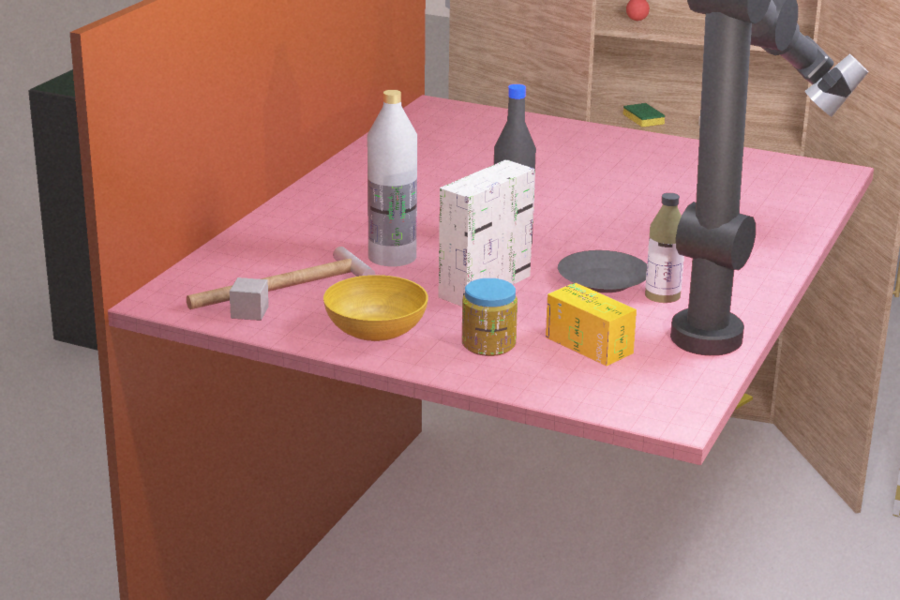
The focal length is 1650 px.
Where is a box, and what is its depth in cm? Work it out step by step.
Location: (591, 323)
Endpoints: (547, 305), (634, 343)
Apparent size = sqrt((634 - 547)**2 + (343 - 305)**2) = 95 px
True size ~ 15.3 cm
Depth = focal length * true size / apparent size = 1650 * 15.3 / 95 = 265.7 cm
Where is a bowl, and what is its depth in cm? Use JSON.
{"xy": [375, 306], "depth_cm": 276.7}
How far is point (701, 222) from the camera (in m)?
2.59
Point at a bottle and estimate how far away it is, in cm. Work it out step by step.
Location: (392, 186)
Endpoints: (392, 90), (392, 265)
Apparent size = 265 - 90 = 175 px
True size ~ 31.7 cm
Depth = focal length * true size / apparent size = 1650 * 31.7 / 175 = 298.9 cm
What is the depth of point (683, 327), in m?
2.67
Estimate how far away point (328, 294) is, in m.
2.71
